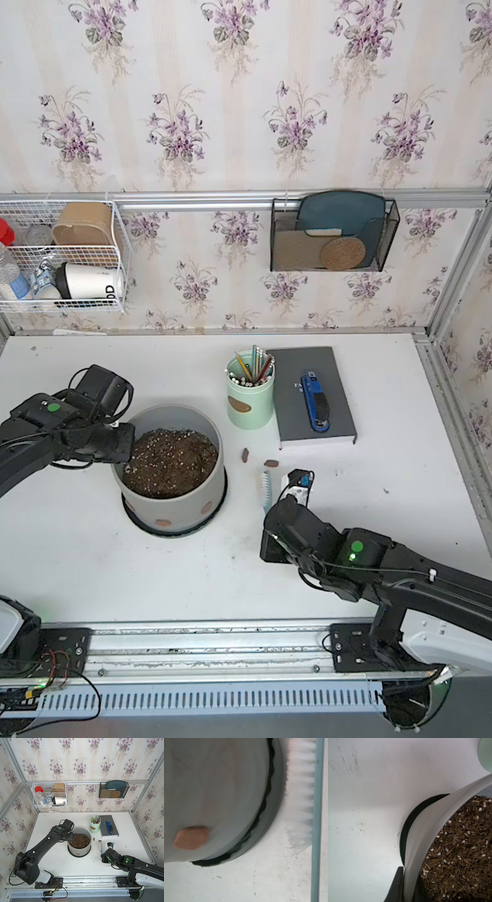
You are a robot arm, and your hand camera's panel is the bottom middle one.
<question>Quick one: depth of the point at (262, 821) (centimetres)?</question>
<answer>20.5 cm</answer>
<question>quick check: the point at (205, 890) or the point at (232, 851) closer to cam?</question>
<answer>the point at (232, 851)</answer>
<question>Taking the point at (326, 862) as the closer one, how much farther is the point at (272, 896) (centimetres)?</question>
<answer>4.2 cm</answer>
<question>The point at (273, 865) — depth (centimetres)?</question>
<answer>20.2 cm</answer>
<question>Depth estimate for the point at (200, 805), please. In centimetres, please.</question>
<answer>15.0 cm</answer>
